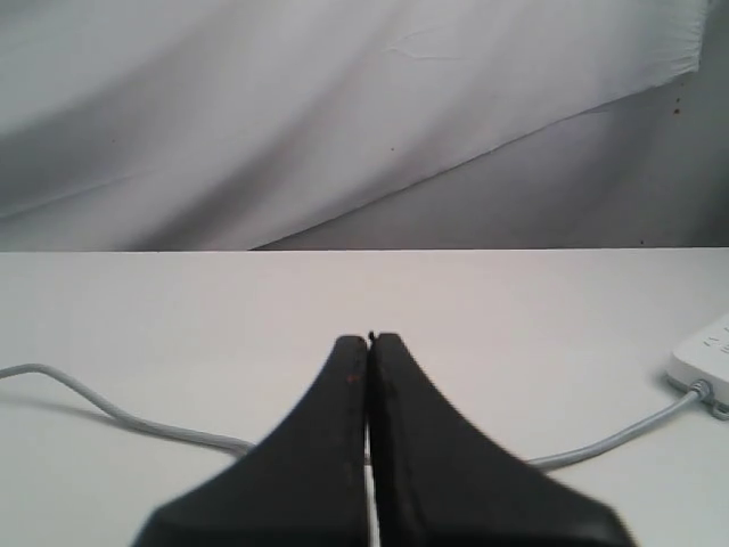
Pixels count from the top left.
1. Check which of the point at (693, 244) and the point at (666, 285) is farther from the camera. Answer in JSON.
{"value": "point at (693, 244)"}
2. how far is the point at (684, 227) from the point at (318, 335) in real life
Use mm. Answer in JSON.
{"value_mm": 870}
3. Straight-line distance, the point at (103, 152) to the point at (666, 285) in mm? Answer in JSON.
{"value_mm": 774}
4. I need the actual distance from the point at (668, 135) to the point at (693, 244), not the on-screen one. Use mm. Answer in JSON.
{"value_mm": 243}
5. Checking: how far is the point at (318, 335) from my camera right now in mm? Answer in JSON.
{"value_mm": 534}
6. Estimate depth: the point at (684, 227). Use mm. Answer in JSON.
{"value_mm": 1088}
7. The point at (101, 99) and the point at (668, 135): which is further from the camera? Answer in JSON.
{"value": "point at (668, 135)"}
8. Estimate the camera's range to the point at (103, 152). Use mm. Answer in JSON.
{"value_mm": 824}
